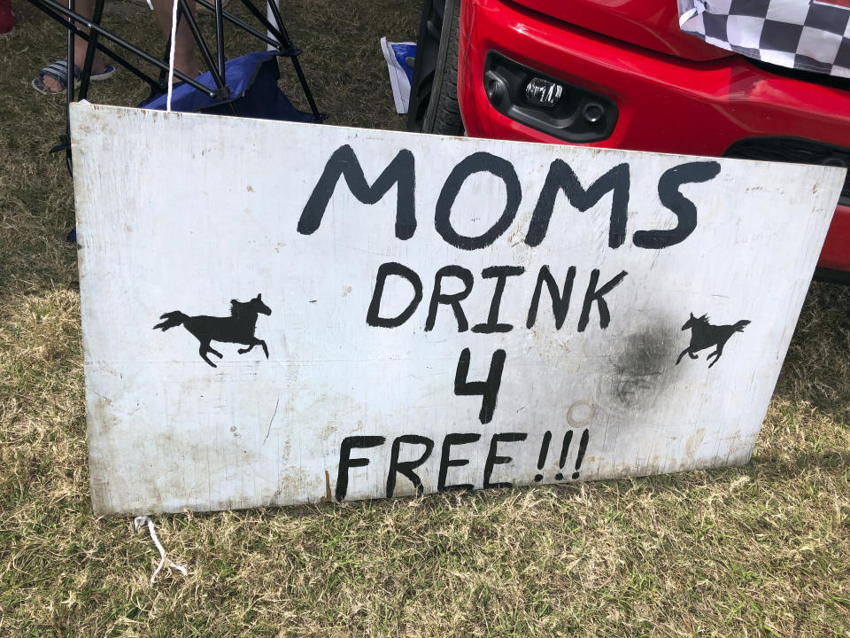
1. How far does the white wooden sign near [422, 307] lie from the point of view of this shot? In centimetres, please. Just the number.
158.7
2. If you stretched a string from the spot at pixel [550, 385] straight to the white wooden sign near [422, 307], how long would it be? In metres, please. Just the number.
0.288
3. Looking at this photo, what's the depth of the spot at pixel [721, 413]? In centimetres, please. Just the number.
179.7
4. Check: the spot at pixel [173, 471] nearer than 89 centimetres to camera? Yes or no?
no
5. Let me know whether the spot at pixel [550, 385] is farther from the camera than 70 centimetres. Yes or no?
yes
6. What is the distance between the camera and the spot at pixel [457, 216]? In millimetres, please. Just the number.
1546
